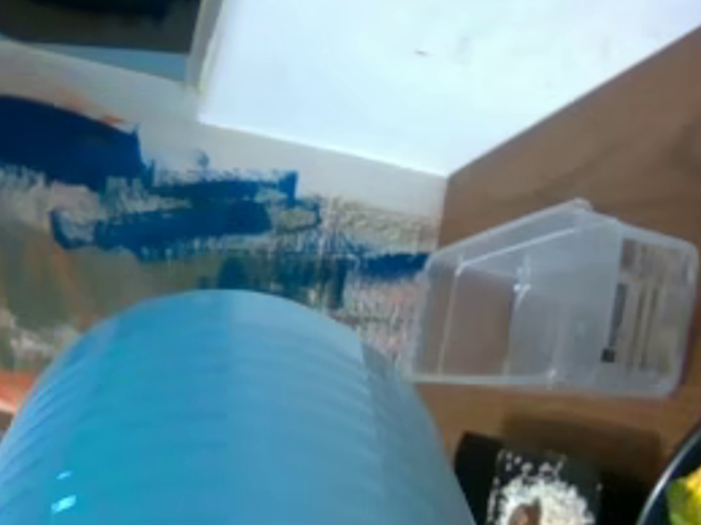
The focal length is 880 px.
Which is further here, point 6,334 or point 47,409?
point 6,334

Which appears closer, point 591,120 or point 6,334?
point 591,120

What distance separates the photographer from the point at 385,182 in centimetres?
122.2

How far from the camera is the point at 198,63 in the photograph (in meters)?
1.045

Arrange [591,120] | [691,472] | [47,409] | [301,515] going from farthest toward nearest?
[591,120], [691,472], [47,409], [301,515]

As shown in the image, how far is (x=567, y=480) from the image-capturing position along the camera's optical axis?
73.8cm

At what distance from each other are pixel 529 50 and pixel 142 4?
49.6cm

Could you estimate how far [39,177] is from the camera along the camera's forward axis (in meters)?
1.102

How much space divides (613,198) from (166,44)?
1.978 ft

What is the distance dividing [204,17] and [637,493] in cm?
61.2

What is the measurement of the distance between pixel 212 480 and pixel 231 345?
0.032m

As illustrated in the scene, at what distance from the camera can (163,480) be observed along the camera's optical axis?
8.1 centimetres

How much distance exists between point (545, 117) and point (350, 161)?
1.036 ft

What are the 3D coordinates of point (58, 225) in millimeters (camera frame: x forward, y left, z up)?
(1103, 378, 48)

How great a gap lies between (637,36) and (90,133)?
26.25 inches

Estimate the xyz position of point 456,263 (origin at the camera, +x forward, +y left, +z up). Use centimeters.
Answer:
(93.7, -10.4, -0.3)

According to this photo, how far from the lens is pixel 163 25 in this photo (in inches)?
43.38

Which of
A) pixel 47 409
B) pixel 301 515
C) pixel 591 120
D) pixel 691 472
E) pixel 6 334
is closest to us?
pixel 301 515

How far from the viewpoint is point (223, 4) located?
849 millimetres

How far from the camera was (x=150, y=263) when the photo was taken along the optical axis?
3.705 feet

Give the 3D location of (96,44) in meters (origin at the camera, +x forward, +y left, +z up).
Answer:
(1.123, 0.329, 0.280)

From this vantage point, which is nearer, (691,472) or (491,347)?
(691,472)

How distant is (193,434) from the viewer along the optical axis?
0.293 ft
